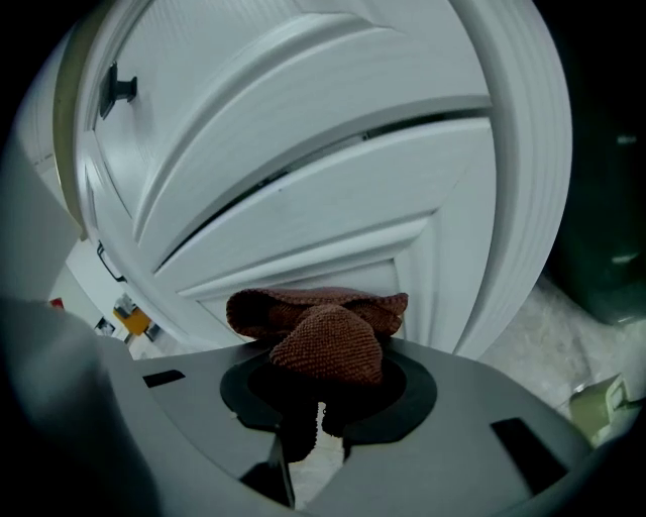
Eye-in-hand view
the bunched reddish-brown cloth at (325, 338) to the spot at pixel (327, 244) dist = 3.8 cm
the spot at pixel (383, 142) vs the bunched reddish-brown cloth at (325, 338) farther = the bunched reddish-brown cloth at (325, 338)
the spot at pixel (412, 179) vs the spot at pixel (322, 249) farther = the spot at pixel (322, 249)
